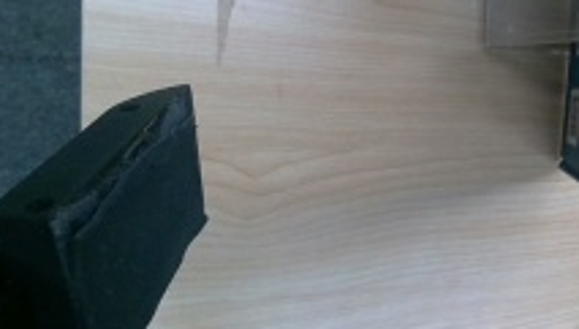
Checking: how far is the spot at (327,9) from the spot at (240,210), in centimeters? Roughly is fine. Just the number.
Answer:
13
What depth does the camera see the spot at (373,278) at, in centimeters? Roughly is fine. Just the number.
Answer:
38
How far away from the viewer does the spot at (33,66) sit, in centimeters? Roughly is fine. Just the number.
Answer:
95
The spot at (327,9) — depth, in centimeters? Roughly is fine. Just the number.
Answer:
35
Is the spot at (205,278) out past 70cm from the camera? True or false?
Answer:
false
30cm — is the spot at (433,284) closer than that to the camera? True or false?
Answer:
false
